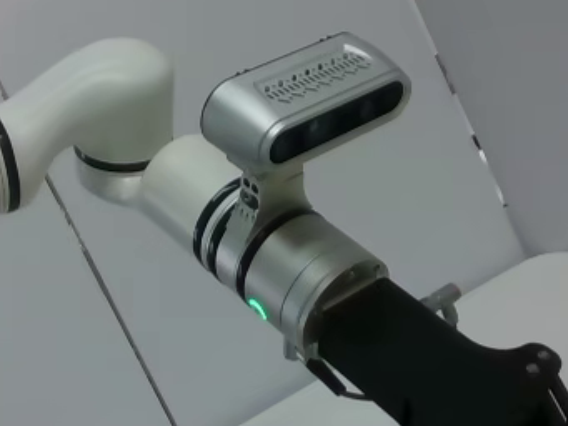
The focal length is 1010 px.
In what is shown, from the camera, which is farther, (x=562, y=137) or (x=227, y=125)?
(x=562, y=137)

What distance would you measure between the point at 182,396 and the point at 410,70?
38.8cm

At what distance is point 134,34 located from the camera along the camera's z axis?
91.1cm

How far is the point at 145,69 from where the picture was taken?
1.877 feet

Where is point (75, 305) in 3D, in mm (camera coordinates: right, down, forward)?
(-186, 83, 892)

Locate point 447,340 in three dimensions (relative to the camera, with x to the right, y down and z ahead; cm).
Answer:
(7.3, 5.7, 45.1)

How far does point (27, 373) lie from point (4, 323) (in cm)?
4.9

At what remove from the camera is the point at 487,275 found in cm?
103.2

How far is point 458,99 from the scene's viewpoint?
3.344ft

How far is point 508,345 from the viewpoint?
2.693 ft

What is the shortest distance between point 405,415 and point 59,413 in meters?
0.521

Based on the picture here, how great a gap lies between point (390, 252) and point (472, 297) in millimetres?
92

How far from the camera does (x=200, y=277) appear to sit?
3.056 ft

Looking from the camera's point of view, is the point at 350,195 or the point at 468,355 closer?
the point at 468,355

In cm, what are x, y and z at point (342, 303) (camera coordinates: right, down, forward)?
(2.8, 4.4, 48.5)

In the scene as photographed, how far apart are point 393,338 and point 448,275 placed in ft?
1.856

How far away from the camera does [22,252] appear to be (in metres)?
0.877

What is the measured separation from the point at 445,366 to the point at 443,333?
0.018 metres

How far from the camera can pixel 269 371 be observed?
37.46 inches

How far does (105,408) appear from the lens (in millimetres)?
900
